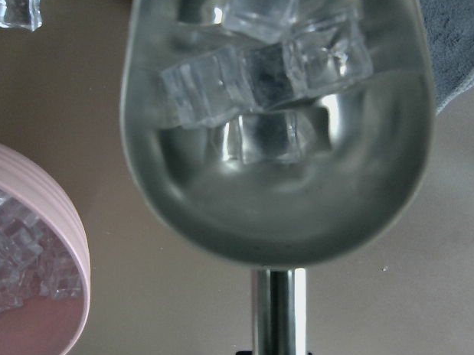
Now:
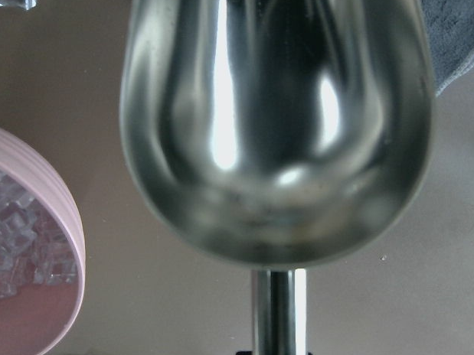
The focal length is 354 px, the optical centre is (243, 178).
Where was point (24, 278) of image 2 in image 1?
[29, 290]
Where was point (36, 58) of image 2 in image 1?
[42, 77]
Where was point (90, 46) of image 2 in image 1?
[95, 65]
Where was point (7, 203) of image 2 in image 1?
[13, 220]
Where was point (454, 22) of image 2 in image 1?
[457, 39]
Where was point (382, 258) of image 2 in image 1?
[383, 269]
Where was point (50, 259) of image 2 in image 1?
[56, 274]
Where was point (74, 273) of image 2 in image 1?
[79, 287]
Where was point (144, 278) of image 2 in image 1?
[147, 287]
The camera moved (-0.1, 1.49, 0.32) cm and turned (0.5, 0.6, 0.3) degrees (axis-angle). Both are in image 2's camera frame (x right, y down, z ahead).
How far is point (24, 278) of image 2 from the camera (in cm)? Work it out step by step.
In image 1: (29, 290)
Lens distortion: small
Corrected for the turn = (29, 290) rotated by (-0.5, -0.6, -0.3) degrees = (24, 295)
Parallax in y = 295 − 278 = 17 px
Pixels from centre = 295 − 178 = 117 px
Depth = (focal length × move down − pixels from centre × move ahead) ÷ parallax = (354 × 1.49 − 117 × 0.32) ÷ 17 = (527.46 − 37.44) ÷ 17 = 490.02 ÷ 17 = 28.8 cm
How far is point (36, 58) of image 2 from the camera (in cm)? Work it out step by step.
In image 1: (42, 77)
Lens distortion: small
Corrected for the turn = (42, 77) rotated by (-0.5, -0.6, -0.3) degrees = (37, 81)
Parallax in y = 81 − 58 = 23 px
Pixels from centre = 81 − 178 = -97 px
Depth = (focal length × move down − pixels from centre × move ahead) ÷ parallax = (354 × 1.49 − (-97) × 0.32) ÷ 23 = (527.46 − (-31.04)) ÷ 23 = 558.5 ÷ 23 = 24.3 cm
